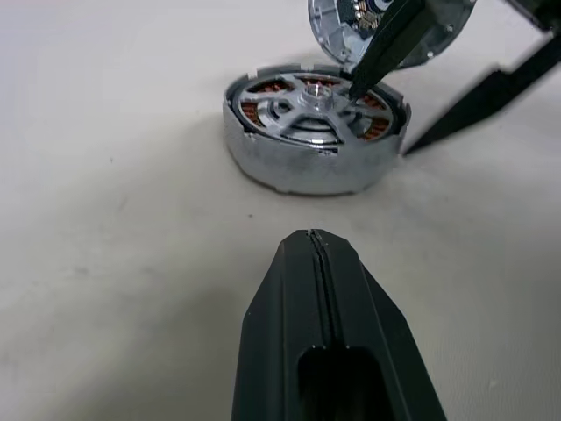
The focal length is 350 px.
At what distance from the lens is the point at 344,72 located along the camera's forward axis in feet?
0.65

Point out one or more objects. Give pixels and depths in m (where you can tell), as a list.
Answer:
- bare beige table (104,132)
- motor housing (307,167): 0.157 m
- spoked rotor (308,101): 0.177 m
- lid (337,25): 0.195 m

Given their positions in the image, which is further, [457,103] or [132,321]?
[457,103]

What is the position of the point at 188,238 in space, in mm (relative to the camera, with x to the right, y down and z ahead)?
(-39, 11, 144)

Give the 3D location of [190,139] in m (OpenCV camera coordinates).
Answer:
(-0.052, -0.042, 0.200)

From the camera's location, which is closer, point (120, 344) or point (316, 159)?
point (120, 344)

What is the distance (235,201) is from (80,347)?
0.277 ft

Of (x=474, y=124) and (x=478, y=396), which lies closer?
(x=478, y=396)

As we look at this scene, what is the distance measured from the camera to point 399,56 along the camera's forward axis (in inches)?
6.15

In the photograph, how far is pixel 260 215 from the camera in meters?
0.16

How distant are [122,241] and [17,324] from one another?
4.4 centimetres

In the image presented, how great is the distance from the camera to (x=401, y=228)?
0.15 m

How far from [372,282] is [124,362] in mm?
83

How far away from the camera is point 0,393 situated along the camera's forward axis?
0.324 ft

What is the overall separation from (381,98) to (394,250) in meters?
0.09

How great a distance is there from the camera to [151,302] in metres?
0.12

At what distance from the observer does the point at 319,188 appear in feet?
0.54

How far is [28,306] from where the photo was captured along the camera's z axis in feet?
0.39
